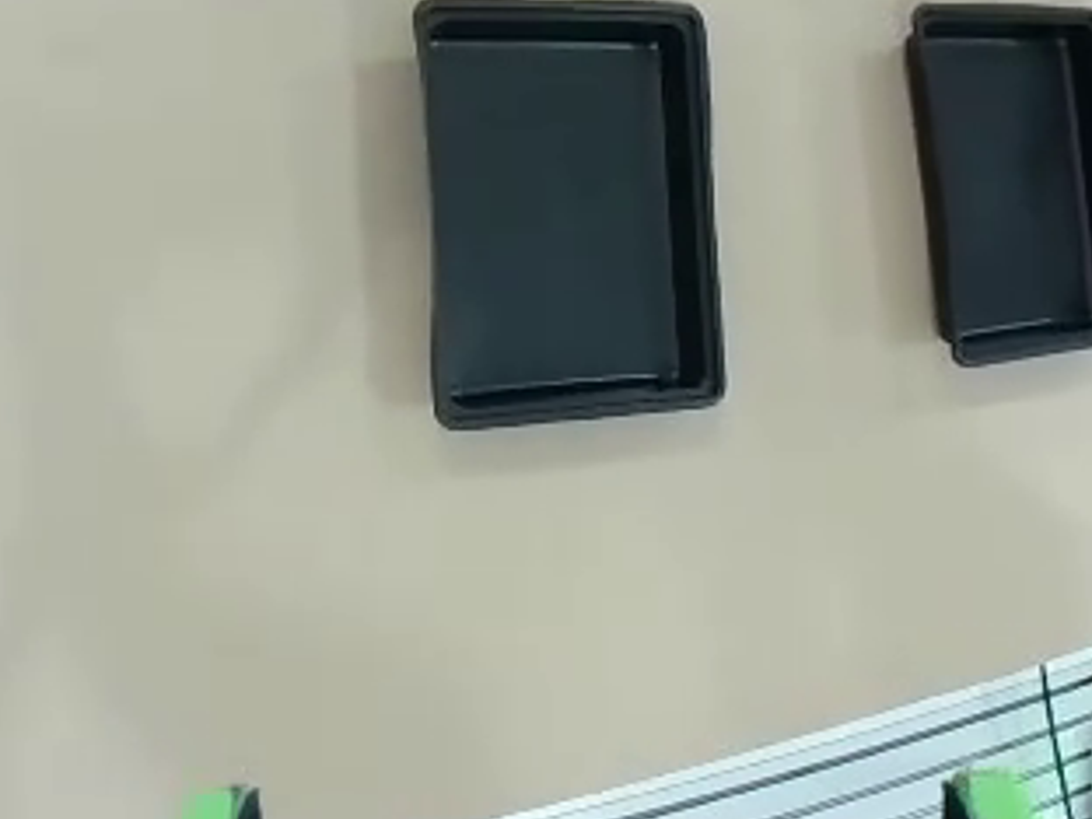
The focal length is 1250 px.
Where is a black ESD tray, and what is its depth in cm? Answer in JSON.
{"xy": [568, 106], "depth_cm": 58.0}
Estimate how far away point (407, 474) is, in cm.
56.9
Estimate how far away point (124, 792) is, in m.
0.53
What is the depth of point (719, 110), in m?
0.61
